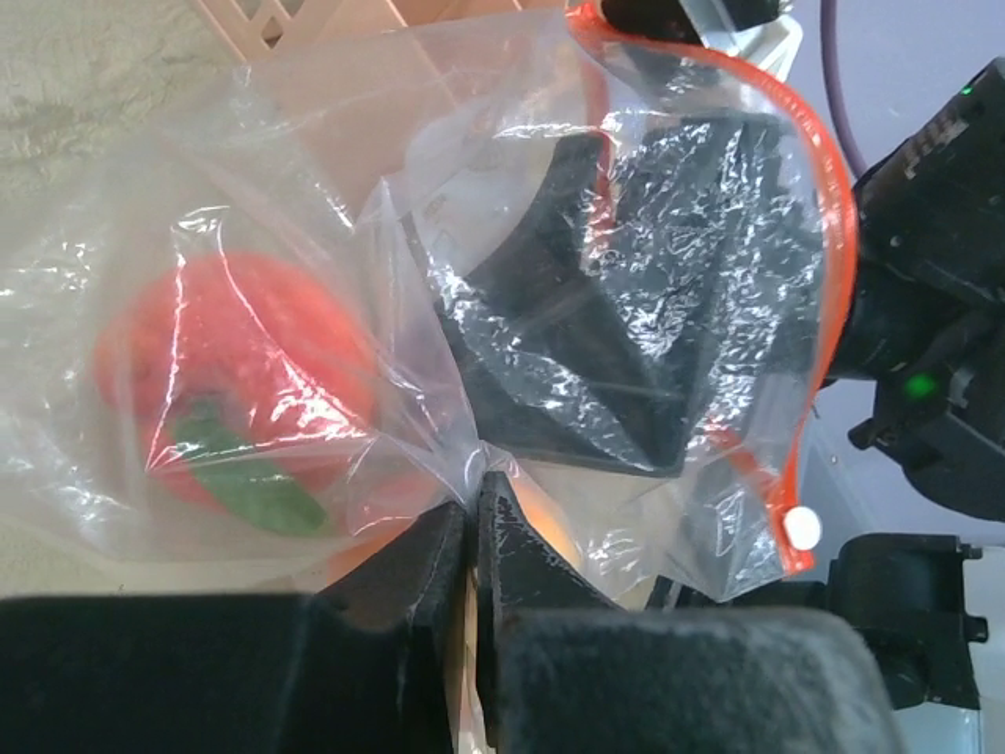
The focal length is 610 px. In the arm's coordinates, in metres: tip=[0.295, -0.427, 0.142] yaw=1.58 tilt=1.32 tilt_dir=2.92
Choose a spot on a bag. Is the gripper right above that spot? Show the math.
Bag: at (545, 236)
Where the gripper would land: (280, 538)
Gap right in the image ≈ 0.010 m
Gap up in the image ≈ 0.069 m
Image right, in the arm's axes = (cos(yaw), sin(yaw)) = (cos(1.58), sin(1.58)) = (-0.009, 1.000)
Image up, in the arm's axes = (-sin(yaw), cos(yaw)) = (-1.000, -0.009)
Move = gap right × image right + gap up × image up = 0.010 × (-0.009, 1.000) + 0.069 × (-1.000, -0.009) = (-0.069, 0.009) m
Target = tip + move = (0.295, -0.427) + (-0.069, 0.009) = (0.226, -0.418) m
Length of the move = √((-0.069)² + 0.009²) = 0.070 m
Lined up (within 0.02 m)? 0.070 ≥ 0.02, so no
